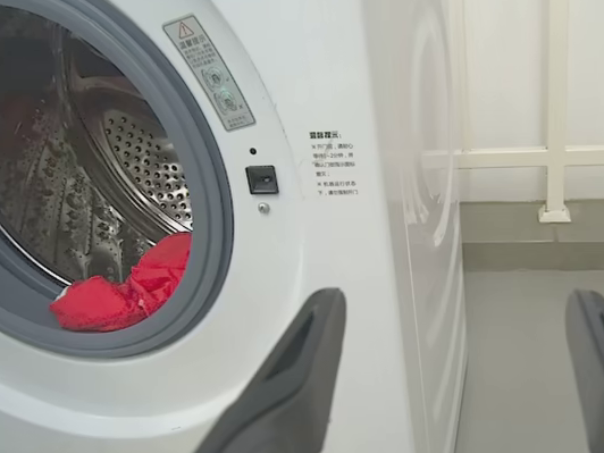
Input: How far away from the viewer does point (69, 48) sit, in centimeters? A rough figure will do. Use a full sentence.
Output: The camera is separated from point (69, 48) by 85 centimeters.
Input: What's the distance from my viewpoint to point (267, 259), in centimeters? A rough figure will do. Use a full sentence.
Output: Point (267, 259) has a depth from the camera of 46 centimeters.
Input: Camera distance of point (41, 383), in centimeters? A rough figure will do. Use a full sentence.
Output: Along the camera's viewing axis, point (41, 383) is 60 centimeters out.
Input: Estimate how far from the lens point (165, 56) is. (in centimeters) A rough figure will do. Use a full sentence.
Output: From the lens, point (165, 56) is about 42 centimeters away.
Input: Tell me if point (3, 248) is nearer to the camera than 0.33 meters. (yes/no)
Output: No.
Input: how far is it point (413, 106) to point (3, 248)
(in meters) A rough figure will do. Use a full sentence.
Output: The distance separating point (413, 106) and point (3, 248) is roughly 0.44 meters.
